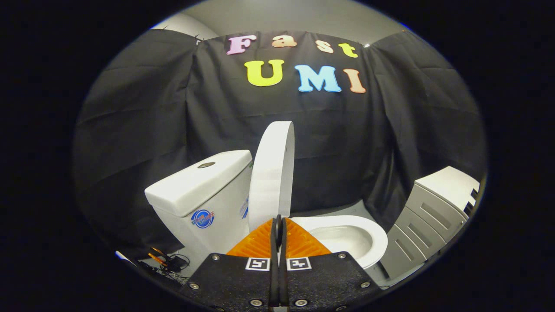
- Tell me how far into the scene the seat at pixel (377, 242) sits, measured from the camera. I need it in cm. Roughly is fine.
- ~30 centimetres.
- Which is nearest the camera out of pixel (359, 110) and pixel (365, 229)?
- Pixel (365, 229).
- Range to pixel (177, 148)? I need it in cm. Roughly is fine.
- ~86 centimetres.
- What's the camera depth reading for pixel (373, 175)? I need it in cm. Roughly is fine.
- ~121 centimetres.
- Is pixel (328, 140) less than 200 centimetres away from where the picture was taken?
- Yes.
- what is distance of pixel (350, 181) to the camera
I need it in cm. Roughly is fine.
- ~122 centimetres.
- Is pixel (342, 171) nearer than 200 centimetres to the camera or not?
- Yes.
- Estimate the real-world distance between pixel (365, 229) and pixel (342, 171). I need it in cm. Roughly is fine.
- ~86 centimetres.
